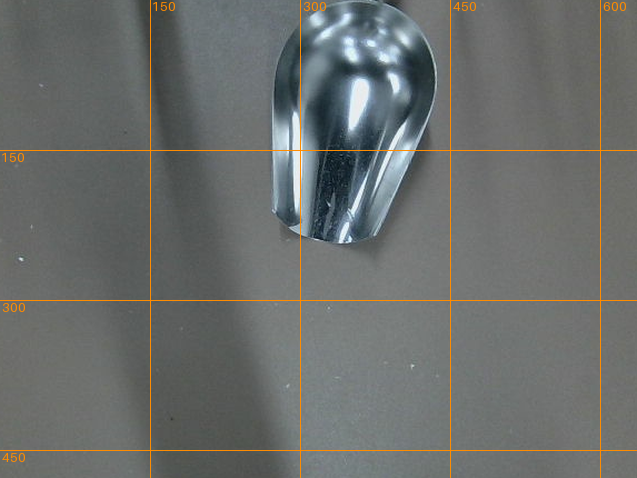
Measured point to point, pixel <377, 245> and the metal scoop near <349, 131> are 7.8 cm apart.
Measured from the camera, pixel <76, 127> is 34.1 cm away.
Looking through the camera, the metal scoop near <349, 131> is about 31.8 cm away.
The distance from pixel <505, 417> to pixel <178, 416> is 22.2 cm.
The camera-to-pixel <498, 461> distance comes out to 35.1 cm.
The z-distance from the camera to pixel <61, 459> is 35.0 cm.
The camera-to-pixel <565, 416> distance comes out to 35.0 cm.
